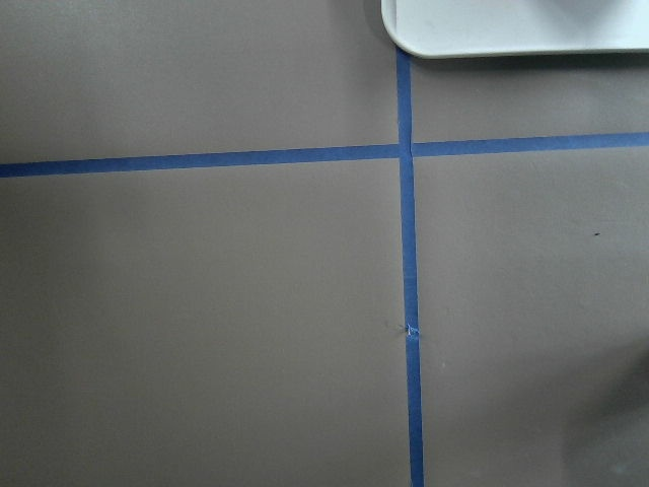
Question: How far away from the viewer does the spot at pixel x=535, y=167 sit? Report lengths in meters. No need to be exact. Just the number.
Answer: 0.34

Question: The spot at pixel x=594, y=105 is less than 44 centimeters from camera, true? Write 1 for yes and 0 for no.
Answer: 1

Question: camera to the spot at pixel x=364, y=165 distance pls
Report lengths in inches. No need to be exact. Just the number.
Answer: 14

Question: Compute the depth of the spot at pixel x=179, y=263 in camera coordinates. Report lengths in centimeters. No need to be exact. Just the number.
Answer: 36

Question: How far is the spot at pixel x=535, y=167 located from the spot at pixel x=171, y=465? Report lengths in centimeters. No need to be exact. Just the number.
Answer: 35

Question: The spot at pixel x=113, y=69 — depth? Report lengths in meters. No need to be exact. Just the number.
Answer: 0.35

